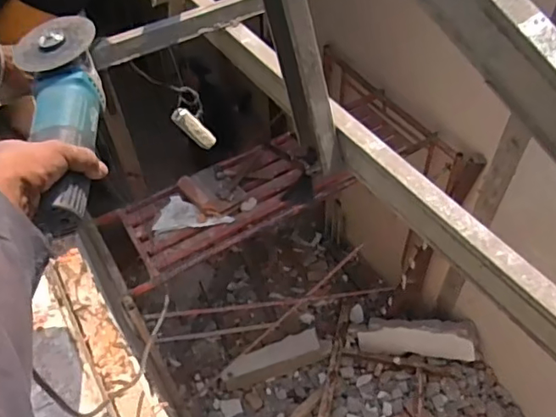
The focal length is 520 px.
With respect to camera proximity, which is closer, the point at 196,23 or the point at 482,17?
the point at 482,17

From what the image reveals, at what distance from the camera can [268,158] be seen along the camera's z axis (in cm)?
268.6

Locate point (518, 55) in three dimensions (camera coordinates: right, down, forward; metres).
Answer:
(0.243, -0.155, 0.530)

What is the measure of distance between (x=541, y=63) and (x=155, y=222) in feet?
6.997

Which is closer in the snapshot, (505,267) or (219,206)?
(505,267)

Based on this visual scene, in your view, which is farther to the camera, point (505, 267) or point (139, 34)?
point (139, 34)

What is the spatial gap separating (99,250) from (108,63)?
4.902 ft

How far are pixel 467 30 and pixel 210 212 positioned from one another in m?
1.962

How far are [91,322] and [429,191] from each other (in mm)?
641

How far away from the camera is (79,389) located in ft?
2.262

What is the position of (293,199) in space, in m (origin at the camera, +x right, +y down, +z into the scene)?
(0.076, -0.043, 2.546)

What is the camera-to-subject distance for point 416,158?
2833 millimetres

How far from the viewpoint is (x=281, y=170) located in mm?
2703

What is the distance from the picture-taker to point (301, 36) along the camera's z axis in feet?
2.698

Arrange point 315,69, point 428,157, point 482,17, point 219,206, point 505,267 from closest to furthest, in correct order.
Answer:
point 482,17
point 505,267
point 315,69
point 219,206
point 428,157

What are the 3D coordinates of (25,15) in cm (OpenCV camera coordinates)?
(-49.8, -38.0, 103.2)

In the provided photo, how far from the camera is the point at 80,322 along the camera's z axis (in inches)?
37.69

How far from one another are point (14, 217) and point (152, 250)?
2.023 meters

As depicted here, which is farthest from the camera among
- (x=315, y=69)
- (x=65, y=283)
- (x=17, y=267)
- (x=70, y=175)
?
(x=65, y=283)

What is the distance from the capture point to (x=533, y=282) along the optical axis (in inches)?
27.10

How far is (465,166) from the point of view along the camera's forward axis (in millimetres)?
2723

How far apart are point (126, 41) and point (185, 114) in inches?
17.88

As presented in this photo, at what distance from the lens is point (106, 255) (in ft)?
7.833
